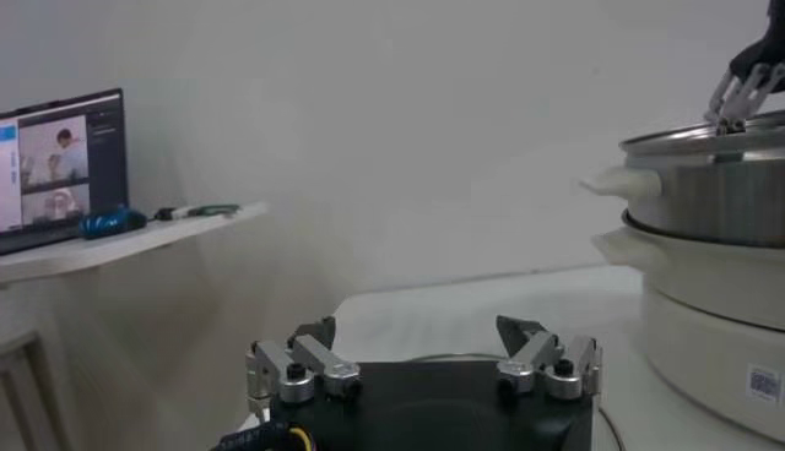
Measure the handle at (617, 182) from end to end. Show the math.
Physical span: about 6.5 cm
Edge pixels: (583, 179), (661, 188)
Span in the image = sqrt((661 - 583)^2 + (188 - 179)^2) = 79 px
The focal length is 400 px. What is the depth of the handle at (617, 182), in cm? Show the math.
Depth = focal length * physical span / span in the image = 400 * 6.5 / 79 = 32.9 cm
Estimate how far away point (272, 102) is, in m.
0.76
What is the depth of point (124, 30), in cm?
78.3
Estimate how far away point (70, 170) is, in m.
0.74
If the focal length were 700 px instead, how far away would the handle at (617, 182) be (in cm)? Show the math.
Depth = focal length * physical span / span in the image = 700 * 6.5 / 79 = 57.6 cm
